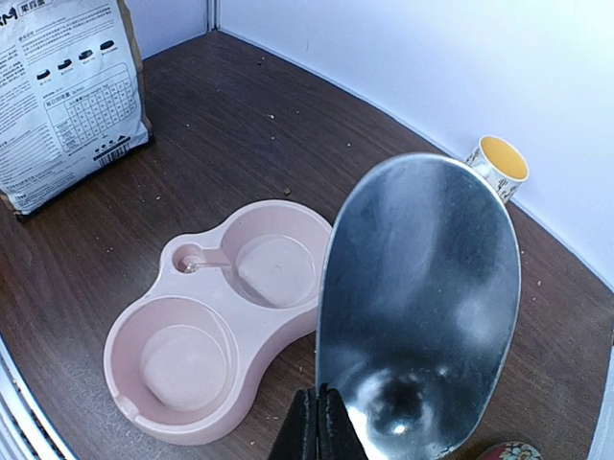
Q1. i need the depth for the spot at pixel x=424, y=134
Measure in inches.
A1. ~23.0in

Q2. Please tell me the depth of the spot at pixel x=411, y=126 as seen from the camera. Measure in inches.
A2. ~23.4in

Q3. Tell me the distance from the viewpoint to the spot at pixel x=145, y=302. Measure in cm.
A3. ~27.8cm

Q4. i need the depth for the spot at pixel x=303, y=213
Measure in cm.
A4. ~36.9cm

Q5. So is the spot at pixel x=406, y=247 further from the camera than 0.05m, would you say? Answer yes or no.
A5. yes

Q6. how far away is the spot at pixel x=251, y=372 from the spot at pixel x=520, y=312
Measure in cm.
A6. ~37.8cm

